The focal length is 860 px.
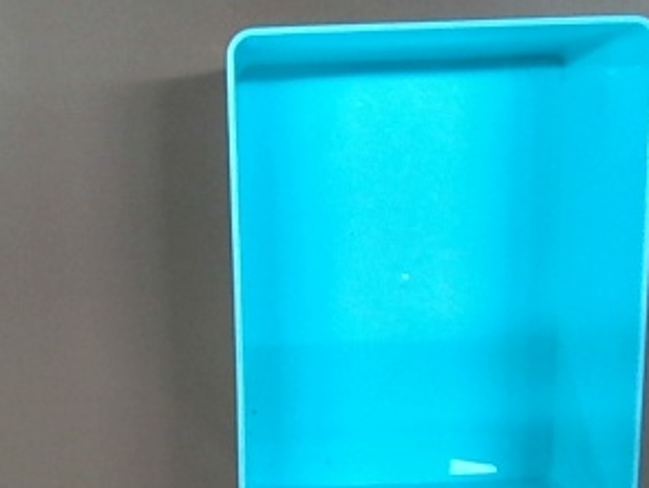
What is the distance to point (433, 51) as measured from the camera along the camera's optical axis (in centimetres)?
56.1

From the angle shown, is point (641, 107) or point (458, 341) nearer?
point (641, 107)

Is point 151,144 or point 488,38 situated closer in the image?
point 488,38

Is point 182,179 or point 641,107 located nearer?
point 641,107

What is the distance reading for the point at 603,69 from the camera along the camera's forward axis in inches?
21.66

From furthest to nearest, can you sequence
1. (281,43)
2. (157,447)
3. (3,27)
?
(157,447), (3,27), (281,43)

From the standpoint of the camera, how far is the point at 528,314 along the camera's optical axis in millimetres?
611

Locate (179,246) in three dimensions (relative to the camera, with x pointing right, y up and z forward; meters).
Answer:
(-0.099, -0.002, 0.576)

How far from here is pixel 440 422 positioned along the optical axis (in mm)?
611

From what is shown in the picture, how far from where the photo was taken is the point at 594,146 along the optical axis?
567 mm

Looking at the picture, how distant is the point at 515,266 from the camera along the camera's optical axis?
60.6 cm

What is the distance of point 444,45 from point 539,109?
9.6cm

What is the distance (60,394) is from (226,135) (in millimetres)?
212

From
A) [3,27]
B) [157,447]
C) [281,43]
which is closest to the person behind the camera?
[281,43]

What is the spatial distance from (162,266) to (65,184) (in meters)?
0.086

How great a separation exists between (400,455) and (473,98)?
0.250 meters

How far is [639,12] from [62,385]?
1.509 ft

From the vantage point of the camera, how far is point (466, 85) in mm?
590

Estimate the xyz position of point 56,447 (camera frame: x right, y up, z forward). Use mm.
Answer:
(-188, -143, 576)

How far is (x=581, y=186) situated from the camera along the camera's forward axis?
0.583m

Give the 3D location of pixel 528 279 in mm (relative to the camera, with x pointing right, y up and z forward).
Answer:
(136, -25, 608)

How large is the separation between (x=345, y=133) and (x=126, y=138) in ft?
0.479

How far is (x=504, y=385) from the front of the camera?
61.3 centimetres
